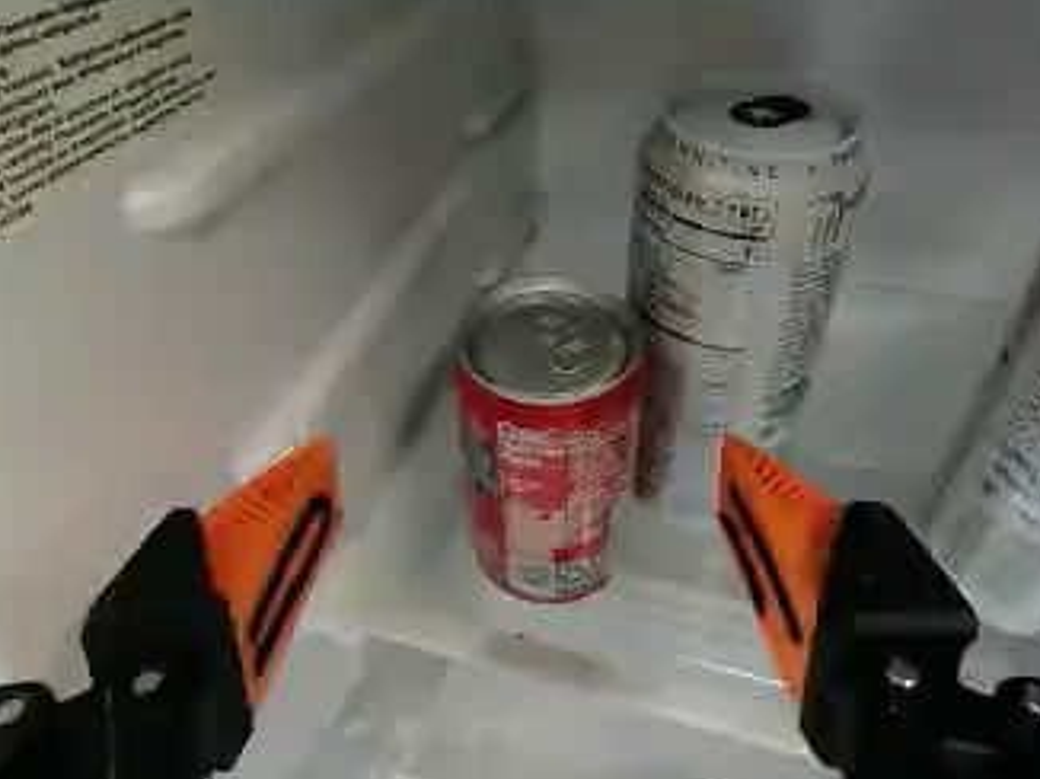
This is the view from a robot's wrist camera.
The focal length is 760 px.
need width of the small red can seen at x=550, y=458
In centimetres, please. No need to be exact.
~5 centimetres
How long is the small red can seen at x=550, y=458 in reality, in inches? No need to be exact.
~4 inches
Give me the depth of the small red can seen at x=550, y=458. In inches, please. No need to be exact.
~9 inches
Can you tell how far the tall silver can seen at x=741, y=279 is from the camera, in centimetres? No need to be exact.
~22 centimetres
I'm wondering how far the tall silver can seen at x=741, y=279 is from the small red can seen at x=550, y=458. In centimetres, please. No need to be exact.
~7 centimetres
